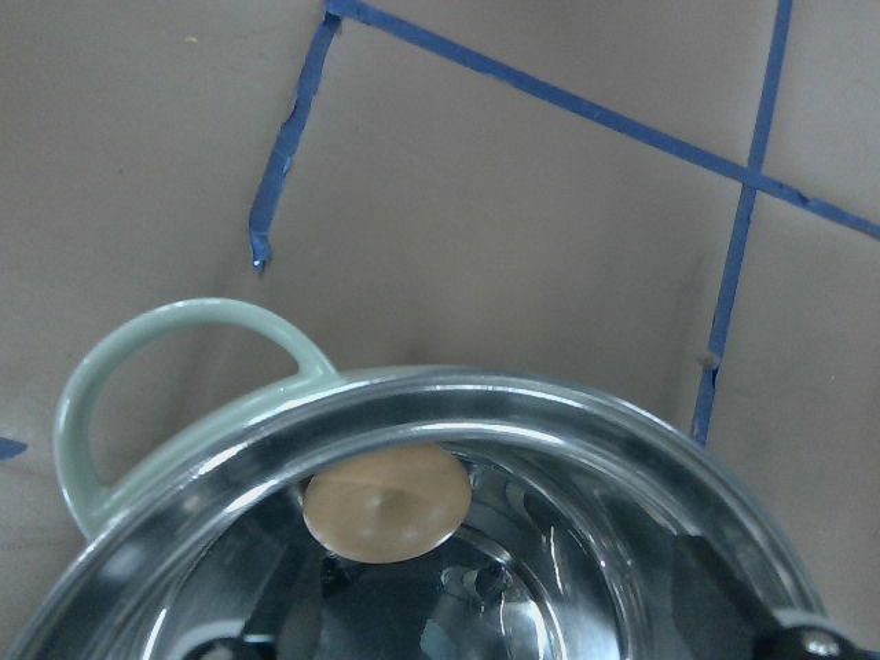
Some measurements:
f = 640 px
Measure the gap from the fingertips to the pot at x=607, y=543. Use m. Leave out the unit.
0.091

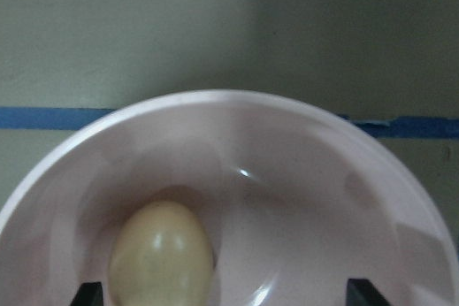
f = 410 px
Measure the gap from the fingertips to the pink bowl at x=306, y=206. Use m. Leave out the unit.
0.051

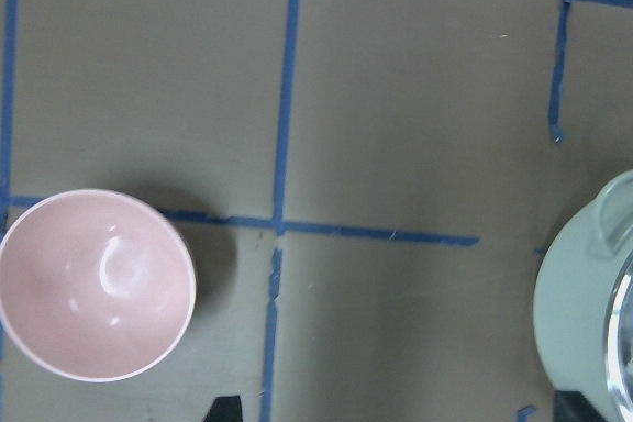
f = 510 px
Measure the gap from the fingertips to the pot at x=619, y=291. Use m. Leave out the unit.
0.255

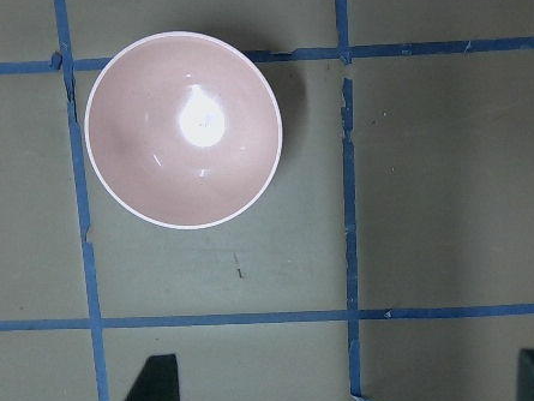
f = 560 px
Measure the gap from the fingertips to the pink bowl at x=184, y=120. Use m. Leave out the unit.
0.352

